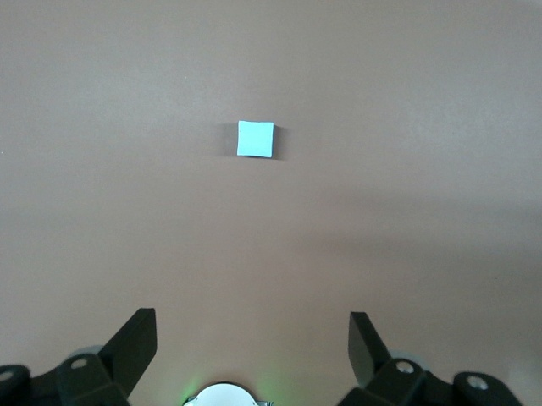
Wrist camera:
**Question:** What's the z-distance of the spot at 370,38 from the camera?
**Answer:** 58.8 cm

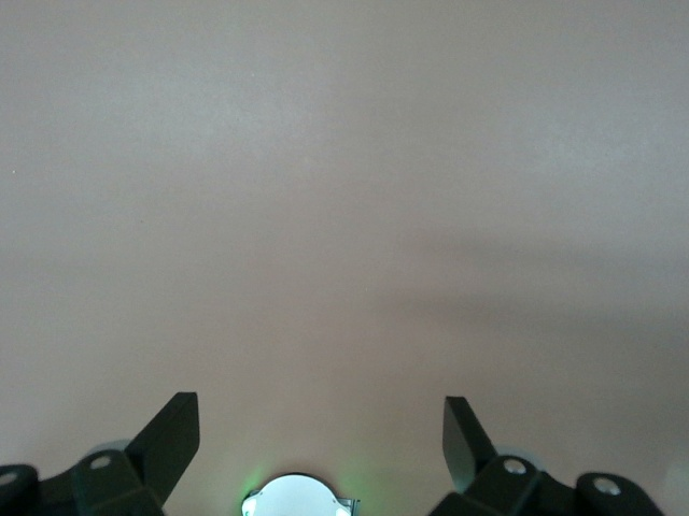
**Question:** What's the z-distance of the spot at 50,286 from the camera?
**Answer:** 64.0 cm

